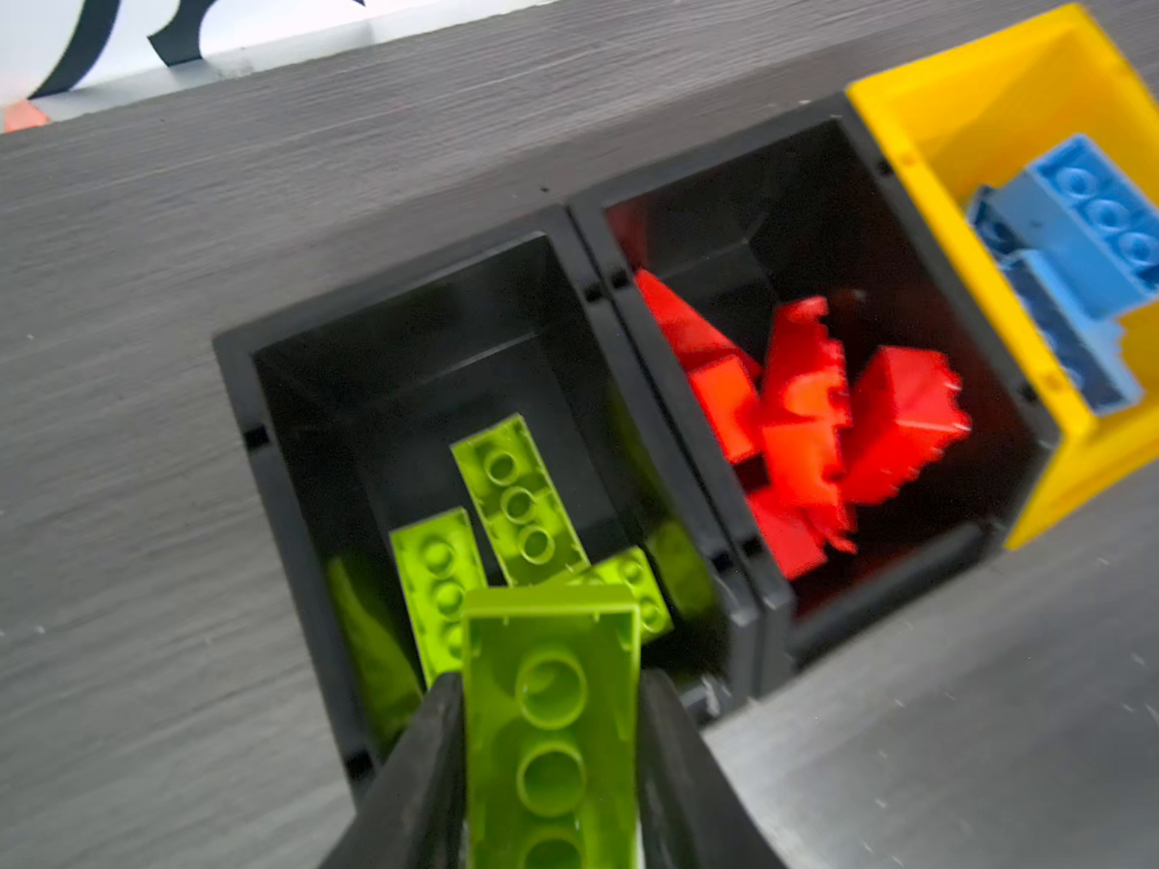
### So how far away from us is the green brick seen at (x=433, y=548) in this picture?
approx. 7.8 in

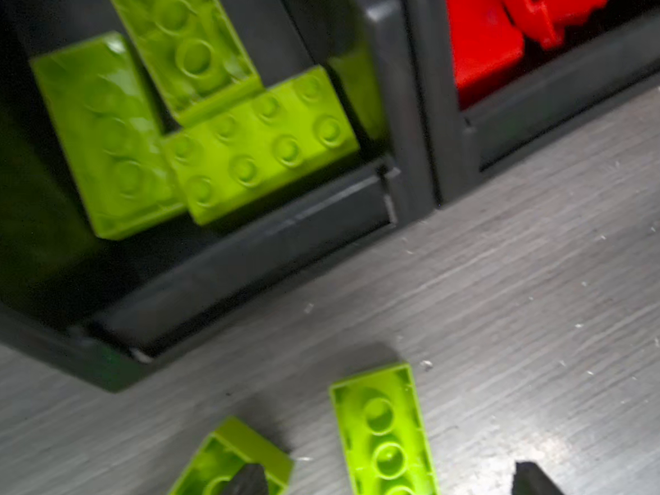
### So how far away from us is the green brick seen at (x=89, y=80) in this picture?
approx. 5.3 in

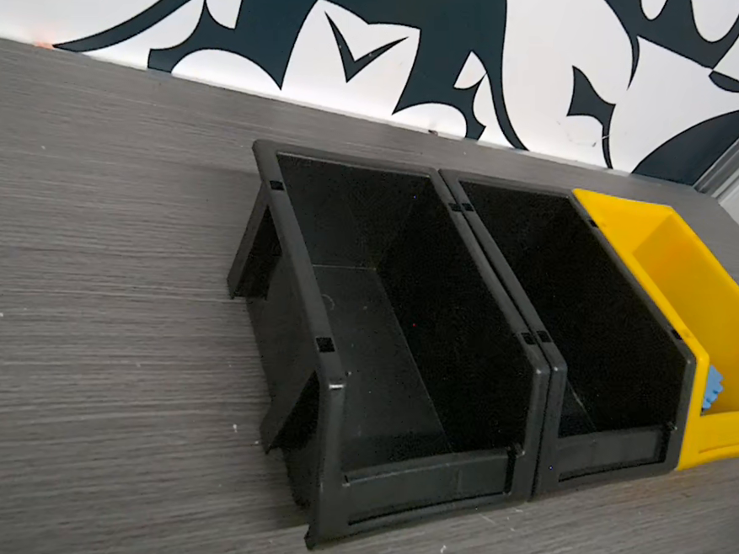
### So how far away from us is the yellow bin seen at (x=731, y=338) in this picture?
approx. 16.0 in

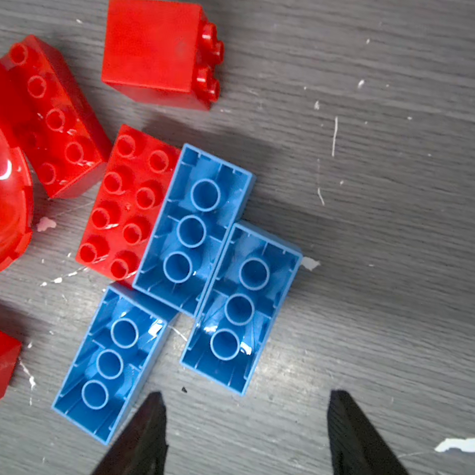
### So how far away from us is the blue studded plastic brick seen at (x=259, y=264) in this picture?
approx. 5.4 in

